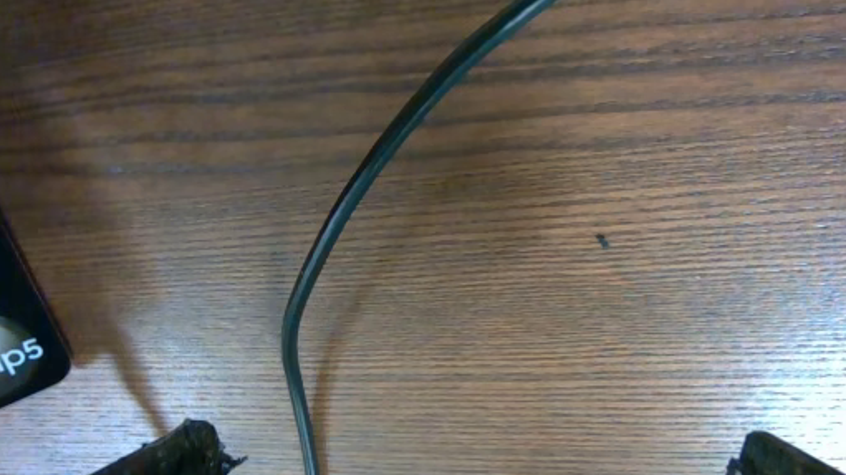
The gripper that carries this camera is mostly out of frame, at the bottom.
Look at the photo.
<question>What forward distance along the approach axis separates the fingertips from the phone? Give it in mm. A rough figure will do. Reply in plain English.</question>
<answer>It's 77 millimetres.</answer>
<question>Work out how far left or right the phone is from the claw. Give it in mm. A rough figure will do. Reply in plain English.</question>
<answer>That's 158 millimetres left.</answer>
